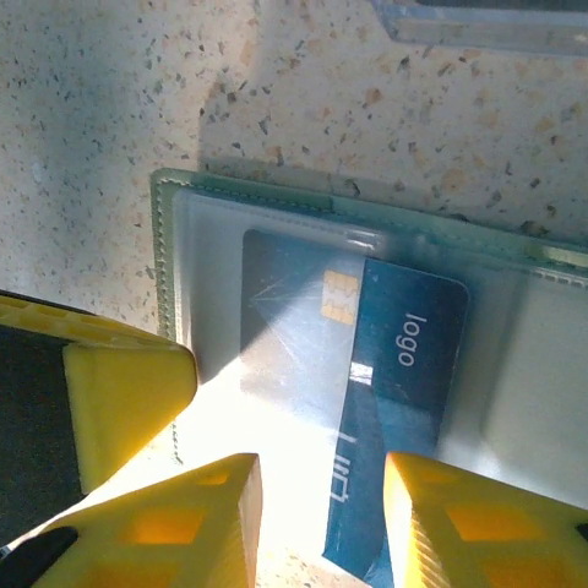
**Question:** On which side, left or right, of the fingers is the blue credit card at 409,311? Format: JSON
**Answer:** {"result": "right"}

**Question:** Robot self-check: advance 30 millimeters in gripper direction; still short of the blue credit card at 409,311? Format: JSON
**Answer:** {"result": false}

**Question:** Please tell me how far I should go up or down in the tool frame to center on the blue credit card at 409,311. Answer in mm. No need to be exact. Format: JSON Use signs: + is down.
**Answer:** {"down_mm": -27}

